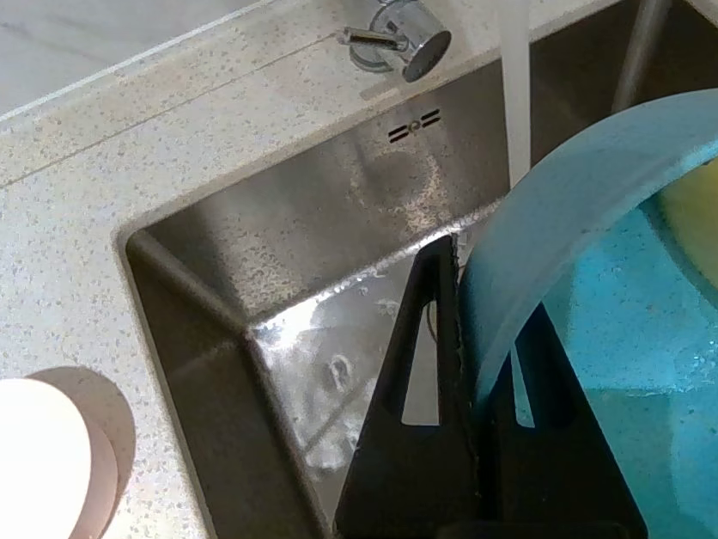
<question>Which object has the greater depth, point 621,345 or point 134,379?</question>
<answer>That would be point 134,379.</answer>
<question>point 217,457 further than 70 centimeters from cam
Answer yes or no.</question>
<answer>No.</answer>
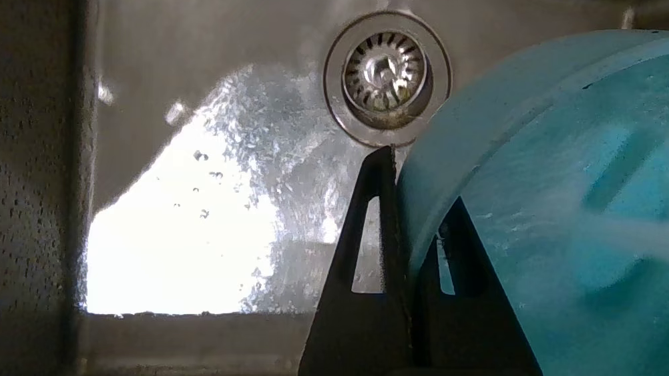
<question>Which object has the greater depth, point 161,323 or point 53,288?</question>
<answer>That would be point 161,323.</answer>
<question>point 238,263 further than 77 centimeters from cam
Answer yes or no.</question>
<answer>No.</answer>
